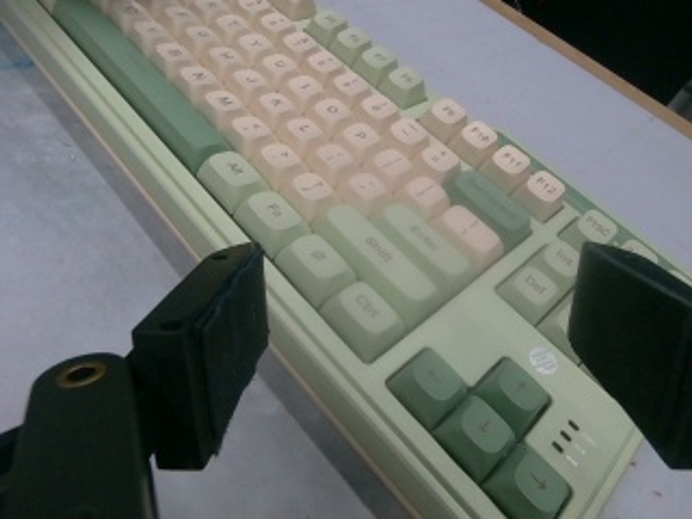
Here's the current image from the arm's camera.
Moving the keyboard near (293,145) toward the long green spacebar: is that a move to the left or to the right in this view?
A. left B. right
A.
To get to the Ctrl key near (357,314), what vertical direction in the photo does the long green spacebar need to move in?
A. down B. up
A.
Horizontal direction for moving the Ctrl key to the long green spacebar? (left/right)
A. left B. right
A.
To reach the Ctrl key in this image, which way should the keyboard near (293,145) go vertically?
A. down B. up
A.
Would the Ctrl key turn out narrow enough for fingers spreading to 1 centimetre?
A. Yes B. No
B.
